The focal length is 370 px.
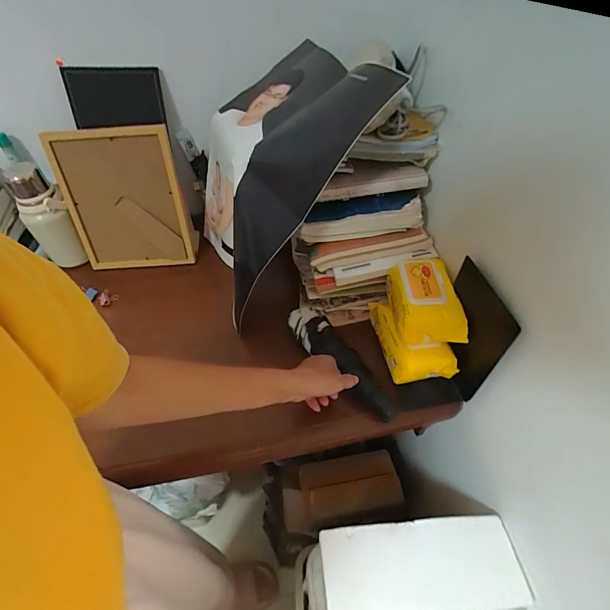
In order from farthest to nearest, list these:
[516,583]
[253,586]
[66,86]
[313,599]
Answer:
[253,586], [66,86], [313,599], [516,583]

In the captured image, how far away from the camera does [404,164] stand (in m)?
0.627

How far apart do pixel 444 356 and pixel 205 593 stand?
0.558 meters

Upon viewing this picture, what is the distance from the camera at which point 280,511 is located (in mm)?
1040

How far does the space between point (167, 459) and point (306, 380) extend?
0.878ft

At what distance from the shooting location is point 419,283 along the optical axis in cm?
58.9

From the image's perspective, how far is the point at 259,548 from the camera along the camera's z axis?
1.227 metres

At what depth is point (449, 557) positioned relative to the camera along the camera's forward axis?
53.9cm

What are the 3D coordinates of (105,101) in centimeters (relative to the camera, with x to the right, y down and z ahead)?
(-40.2, -41.0, 73.9)

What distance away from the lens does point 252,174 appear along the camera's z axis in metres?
0.638

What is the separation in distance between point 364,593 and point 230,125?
2.574ft

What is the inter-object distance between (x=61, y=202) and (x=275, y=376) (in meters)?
0.631

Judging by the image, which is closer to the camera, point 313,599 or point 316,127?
point 316,127

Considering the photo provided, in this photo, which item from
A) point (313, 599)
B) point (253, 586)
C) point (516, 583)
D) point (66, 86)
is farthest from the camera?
point (253, 586)

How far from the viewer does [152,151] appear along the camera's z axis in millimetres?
711

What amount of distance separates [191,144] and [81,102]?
22.2 centimetres

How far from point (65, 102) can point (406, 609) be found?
3.485ft

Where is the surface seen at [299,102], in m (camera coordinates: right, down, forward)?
(-0.009, -0.326, 0.602)

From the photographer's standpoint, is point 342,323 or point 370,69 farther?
point 342,323

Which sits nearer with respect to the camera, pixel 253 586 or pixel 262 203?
pixel 262 203

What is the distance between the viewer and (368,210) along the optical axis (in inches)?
25.31

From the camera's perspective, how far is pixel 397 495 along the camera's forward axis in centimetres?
86.9

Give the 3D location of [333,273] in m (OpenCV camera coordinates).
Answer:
(0.051, -0.057, 0.678)
